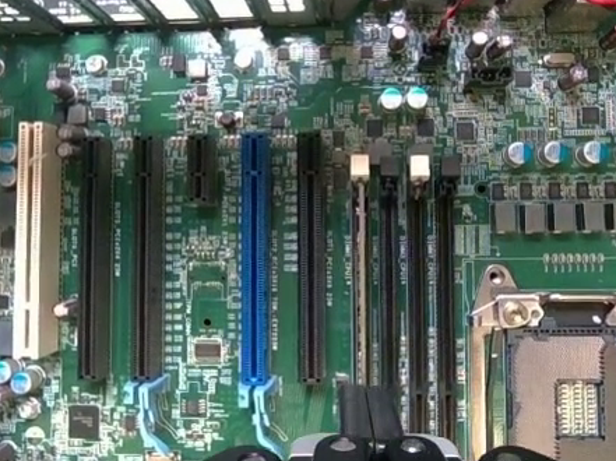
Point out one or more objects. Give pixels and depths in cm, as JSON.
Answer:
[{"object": "open CPU socket", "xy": [576, 375], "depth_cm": 19.7}, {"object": "white latch", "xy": [361, 165], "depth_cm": 18.6}, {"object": "ram", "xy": [363, 303], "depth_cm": 20.2}]

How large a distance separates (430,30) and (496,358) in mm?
124

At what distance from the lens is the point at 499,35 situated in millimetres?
189

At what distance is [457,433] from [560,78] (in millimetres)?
135

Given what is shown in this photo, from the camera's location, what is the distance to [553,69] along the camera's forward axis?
199mm

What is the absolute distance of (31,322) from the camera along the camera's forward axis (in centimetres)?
20.0

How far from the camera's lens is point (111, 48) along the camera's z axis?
8.41 inches

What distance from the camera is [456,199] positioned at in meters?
0.202

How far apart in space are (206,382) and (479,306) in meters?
0.105

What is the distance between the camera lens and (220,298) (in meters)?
0.210

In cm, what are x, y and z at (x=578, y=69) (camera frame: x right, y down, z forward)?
(9.5, -5.7, 18.7)

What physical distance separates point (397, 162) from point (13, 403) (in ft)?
0.561

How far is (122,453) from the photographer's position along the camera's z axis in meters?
0.213

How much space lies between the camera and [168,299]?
211mm

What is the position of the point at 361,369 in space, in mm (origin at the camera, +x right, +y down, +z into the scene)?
(19, 50, 202)
